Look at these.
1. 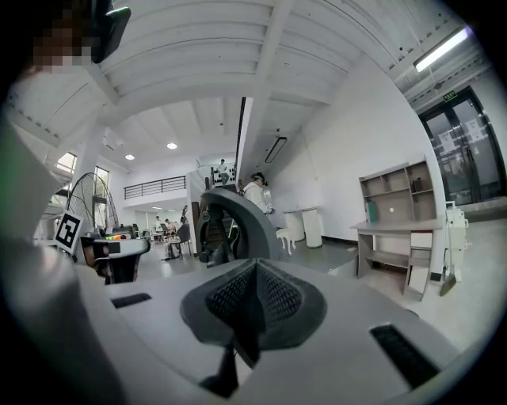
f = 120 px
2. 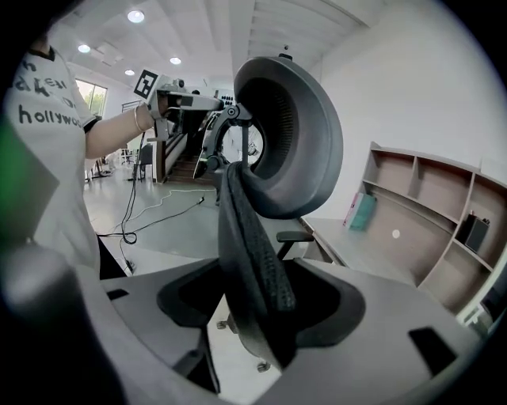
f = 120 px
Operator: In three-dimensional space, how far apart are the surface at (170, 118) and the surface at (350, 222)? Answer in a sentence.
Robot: In the real scene, the surface at (170, 118) and the surface at (350, 222) are separated by 0.99m, point to point.
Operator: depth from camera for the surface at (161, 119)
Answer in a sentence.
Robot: The surface at (161, 119) is at a depth of 0.18m.
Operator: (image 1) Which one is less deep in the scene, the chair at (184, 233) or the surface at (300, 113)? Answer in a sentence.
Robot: Of the surface at (300, 113) and the chair at (184, 233), the one nearer the lens is the surface at (300, 113).
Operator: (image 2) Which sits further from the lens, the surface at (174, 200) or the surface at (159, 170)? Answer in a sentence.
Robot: Between the surface at (174, 200) and the surface at (159, 170), the one that lies farther from the camera is the surface at (159, 170).
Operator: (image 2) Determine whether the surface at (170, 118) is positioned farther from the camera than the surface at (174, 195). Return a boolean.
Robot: False
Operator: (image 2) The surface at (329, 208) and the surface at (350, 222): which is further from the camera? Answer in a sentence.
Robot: Of the surface at (329, 208) and the surface at (350, 222), the more distant from the viewpoint is the surface at (329, 208).
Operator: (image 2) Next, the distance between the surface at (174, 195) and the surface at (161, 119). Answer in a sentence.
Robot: The direct distance between the surface at (174, 195) and the surface at (161, 119) works out to 1.94m.
